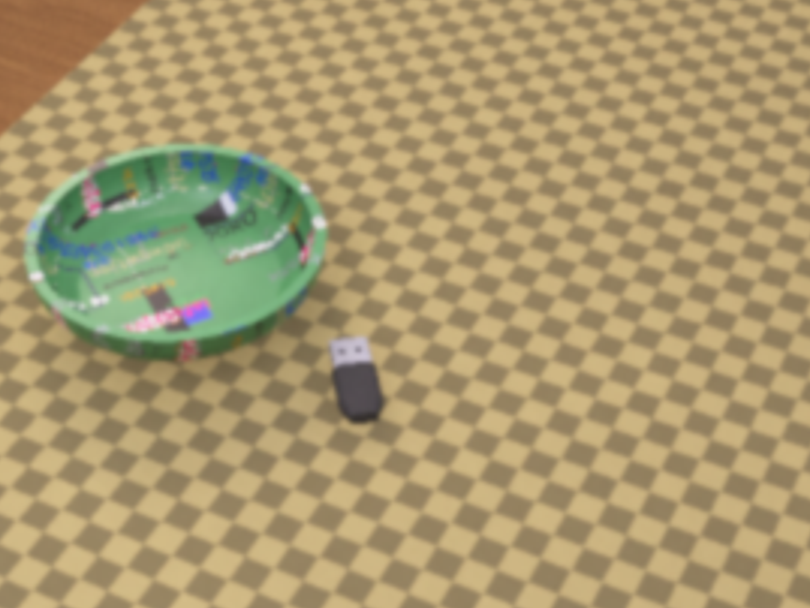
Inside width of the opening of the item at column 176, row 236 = 0.09 meters
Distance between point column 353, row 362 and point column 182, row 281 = 0.07 meters
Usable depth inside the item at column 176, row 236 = 0.02 meters
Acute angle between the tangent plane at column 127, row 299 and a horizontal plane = 0 deg
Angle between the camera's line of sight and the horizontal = 43 deg
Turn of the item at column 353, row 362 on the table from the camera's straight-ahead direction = 11 deg
